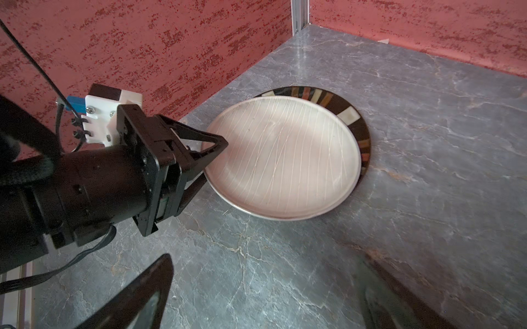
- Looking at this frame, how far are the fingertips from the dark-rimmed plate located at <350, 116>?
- 25.2 centimeters
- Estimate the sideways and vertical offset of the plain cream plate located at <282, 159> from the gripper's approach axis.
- 3.4 centimeters right, 2.9 centimeters down
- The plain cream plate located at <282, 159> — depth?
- 26.0 centimeters
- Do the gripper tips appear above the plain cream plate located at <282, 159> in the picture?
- no
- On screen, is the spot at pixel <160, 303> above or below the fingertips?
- below
